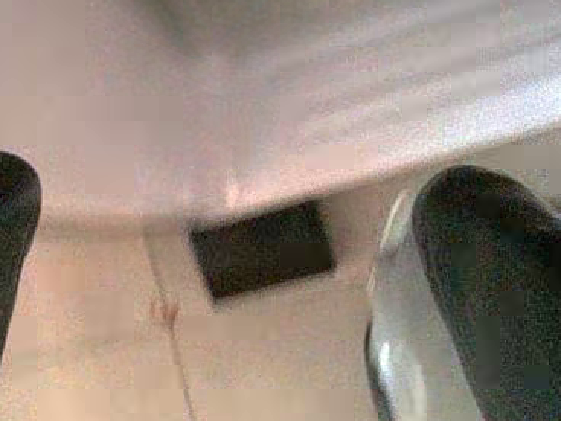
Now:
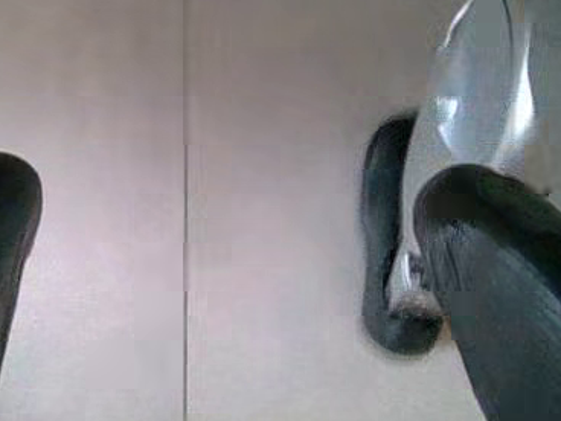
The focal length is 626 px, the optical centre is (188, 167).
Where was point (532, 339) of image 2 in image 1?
on the gripper
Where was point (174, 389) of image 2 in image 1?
out of view
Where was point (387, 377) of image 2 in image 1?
out of view
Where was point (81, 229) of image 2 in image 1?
out of view
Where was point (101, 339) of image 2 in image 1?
out of view
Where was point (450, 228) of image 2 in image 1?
on the gripper
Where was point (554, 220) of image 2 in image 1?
on the gripper
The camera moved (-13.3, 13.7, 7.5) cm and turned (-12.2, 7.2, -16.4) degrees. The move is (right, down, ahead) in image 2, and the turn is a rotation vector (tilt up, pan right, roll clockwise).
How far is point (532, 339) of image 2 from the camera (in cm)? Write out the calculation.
Same point in image 1: it moves with the camera, so can't triangulate
Estimated depth: about 7.0 cm
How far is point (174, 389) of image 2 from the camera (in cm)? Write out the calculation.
Same point in image 1: out of view, so can't triangulate
Estimated depth: about 57.3 cm
